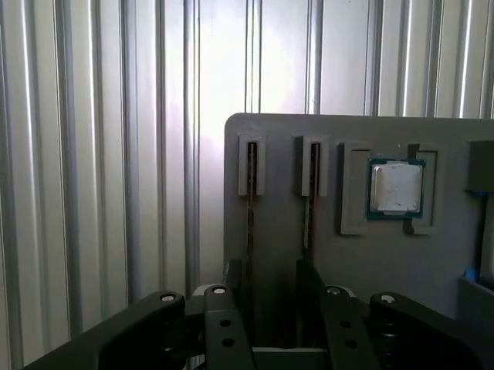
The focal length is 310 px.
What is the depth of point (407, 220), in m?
0.195
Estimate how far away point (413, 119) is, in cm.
19.3
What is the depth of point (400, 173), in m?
0.184
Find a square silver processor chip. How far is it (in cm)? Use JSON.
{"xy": [397, 180], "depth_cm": 18.5}
